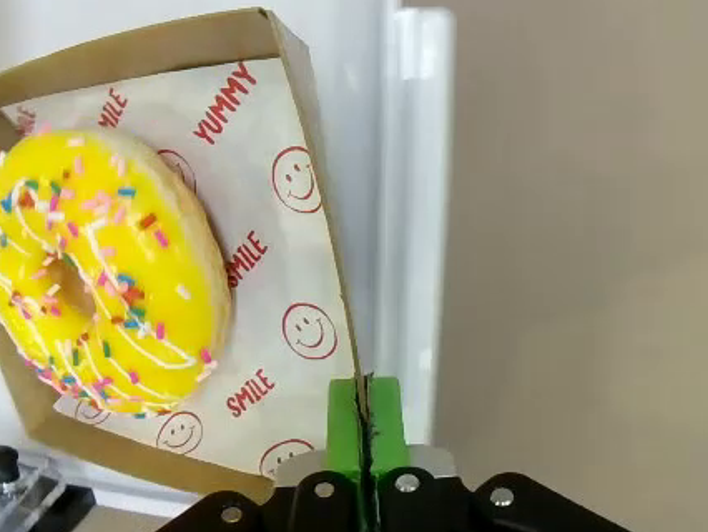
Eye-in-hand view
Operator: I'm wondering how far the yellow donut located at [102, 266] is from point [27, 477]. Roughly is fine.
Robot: 118 millimetres
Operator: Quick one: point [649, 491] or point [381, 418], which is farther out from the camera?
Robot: point [649, 491]
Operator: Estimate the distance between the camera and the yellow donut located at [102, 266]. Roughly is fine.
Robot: 141 millimetres
